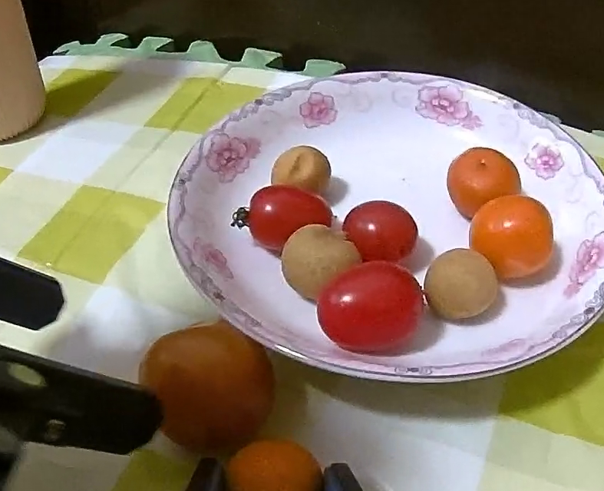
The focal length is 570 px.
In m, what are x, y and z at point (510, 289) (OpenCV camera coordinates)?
(0.083, 0.015, 0.216)

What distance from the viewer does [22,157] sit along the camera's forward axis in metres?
0.319

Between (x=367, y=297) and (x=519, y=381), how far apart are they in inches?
2.67

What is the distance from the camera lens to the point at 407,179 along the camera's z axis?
26.9cm

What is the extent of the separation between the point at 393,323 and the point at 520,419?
59mm

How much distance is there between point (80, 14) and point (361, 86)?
28.8 cm

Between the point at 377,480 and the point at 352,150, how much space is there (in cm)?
16.6

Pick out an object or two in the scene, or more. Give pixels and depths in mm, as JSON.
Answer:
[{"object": "large tomato", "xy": [206, 386], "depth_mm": 161}, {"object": "white floral plate", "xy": [591, 301], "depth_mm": 179}]

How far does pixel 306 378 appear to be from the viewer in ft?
0.657

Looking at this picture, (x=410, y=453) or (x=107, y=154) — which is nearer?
(x=410, y=453)

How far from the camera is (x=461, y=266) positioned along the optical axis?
0.658 feet

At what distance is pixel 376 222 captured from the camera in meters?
0.217

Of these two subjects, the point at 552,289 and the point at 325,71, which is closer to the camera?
the point at 552,289

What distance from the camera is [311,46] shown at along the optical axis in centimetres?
36.9

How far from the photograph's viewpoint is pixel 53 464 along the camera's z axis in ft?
0.590

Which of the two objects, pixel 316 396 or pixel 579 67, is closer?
pixel 316 396

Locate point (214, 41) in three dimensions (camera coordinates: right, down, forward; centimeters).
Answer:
(-6.2, -15.3, 40.2)

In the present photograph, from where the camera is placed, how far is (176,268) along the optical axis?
245 mm
